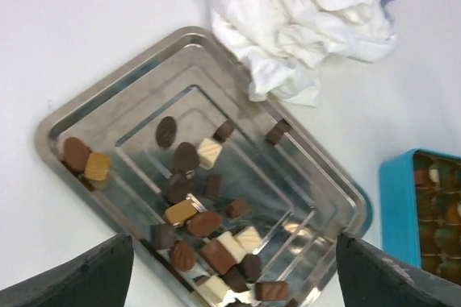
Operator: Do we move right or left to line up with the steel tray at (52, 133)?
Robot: Left
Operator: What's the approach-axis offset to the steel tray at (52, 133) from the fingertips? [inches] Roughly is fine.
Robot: 8 inches
